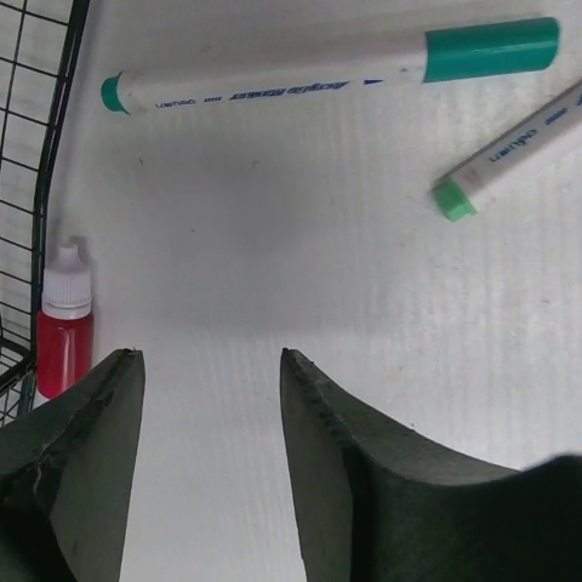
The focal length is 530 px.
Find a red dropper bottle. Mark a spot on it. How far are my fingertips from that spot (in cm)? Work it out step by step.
Where the fingertips would meet: pixel (210, 361), depth ≈ 14.9 cm
Red dropper bottle: pixel (67, 297), depth ≈ 18.4 cm
Forward = object depth − fingertip depth = 18.4 − 14.9 = 3.5 cm
Right of the fingertips ≈ -5.0 cm
Down from the fingertips ≈ -1.8 cm
Distance = √(forward² + right² + down²) = √(3.5² + (-5.0)² + (-1.8)²) = 6.4 cm
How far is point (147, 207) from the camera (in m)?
0.180
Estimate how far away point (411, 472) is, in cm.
6.5
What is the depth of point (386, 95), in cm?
14.8
